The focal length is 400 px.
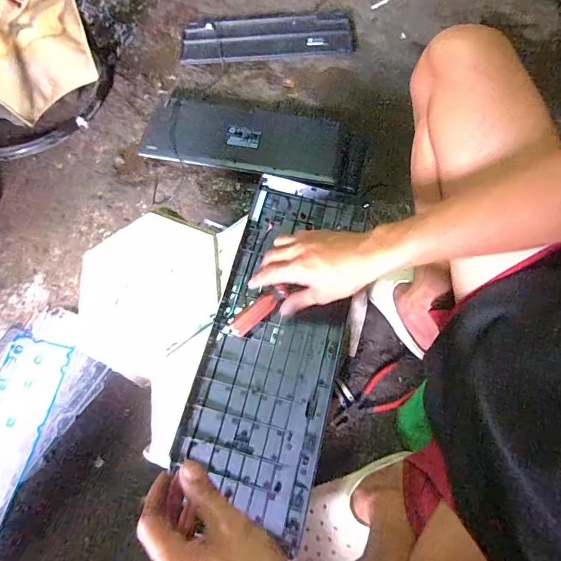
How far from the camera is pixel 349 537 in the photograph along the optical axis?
627 millimetres

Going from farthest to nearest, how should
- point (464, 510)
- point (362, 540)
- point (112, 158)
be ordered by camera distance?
point (112, 158) > point (362, 540) > point (464, 510)

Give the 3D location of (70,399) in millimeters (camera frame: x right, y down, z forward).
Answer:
(-377, 210, 758)

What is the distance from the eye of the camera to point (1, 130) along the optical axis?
2.869 ft

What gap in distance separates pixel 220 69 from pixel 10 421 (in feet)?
2.854

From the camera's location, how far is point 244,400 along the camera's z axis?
510mm

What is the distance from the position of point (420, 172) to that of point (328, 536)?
0.554 meters

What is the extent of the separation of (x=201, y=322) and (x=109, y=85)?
75.3 centimetres

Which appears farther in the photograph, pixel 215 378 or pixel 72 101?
pixel 72 101

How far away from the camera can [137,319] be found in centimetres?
55.6

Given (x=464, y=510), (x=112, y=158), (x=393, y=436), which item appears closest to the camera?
(x=464, y=510)

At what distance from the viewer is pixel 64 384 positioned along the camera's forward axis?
0.767 m

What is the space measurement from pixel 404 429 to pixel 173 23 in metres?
1.123

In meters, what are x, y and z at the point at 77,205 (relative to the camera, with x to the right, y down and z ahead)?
(-0.445, -0.169, 0.881)

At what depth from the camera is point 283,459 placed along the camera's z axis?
0.487 metres

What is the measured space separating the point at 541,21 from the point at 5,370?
1462 millimetres

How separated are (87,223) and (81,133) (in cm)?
23.1

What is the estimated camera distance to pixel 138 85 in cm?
97.7

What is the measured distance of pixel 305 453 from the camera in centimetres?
48.7

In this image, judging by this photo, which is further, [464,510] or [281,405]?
[281,405]

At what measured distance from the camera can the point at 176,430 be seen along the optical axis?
0.495m

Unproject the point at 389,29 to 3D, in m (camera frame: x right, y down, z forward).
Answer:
(0.289, -0.663, 0.976)

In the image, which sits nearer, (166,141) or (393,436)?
(393,436)
